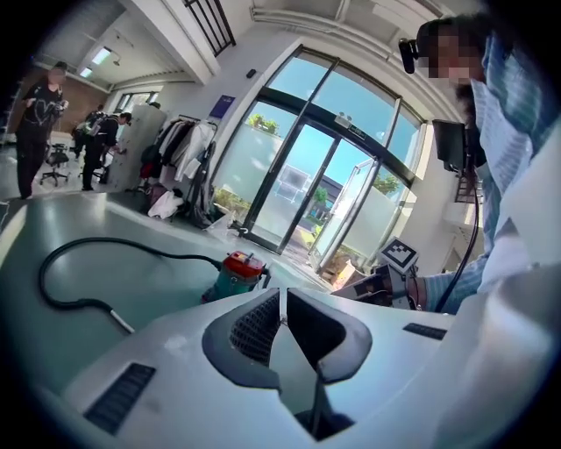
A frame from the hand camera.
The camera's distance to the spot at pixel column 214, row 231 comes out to 1.84 meters.
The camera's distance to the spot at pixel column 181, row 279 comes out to 0.90 meters.
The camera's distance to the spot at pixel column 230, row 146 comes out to 2.11 meters.
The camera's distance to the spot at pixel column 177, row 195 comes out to 1.80 meters.
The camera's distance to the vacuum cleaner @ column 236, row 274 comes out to 0.85 meters.
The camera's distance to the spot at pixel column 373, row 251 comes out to 2.43 meters.
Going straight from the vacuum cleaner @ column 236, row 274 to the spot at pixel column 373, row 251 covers 2.72 meters.
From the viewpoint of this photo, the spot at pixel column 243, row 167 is 2.18 meters away.
